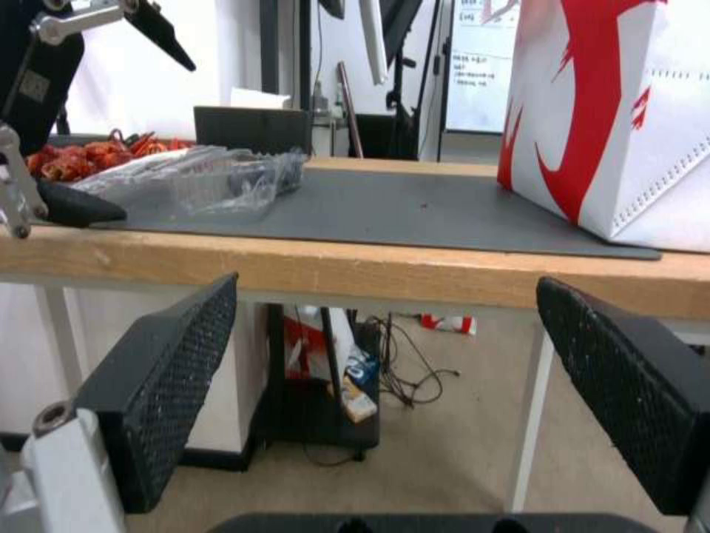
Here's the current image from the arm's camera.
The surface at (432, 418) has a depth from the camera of 1.381 meters.
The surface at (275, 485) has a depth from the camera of 1.099 meters.
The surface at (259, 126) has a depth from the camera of 0.726 meters.
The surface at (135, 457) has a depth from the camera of 0.071 meters.
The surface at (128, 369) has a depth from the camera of 0.079 meters.
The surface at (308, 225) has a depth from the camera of 0.303 meters.
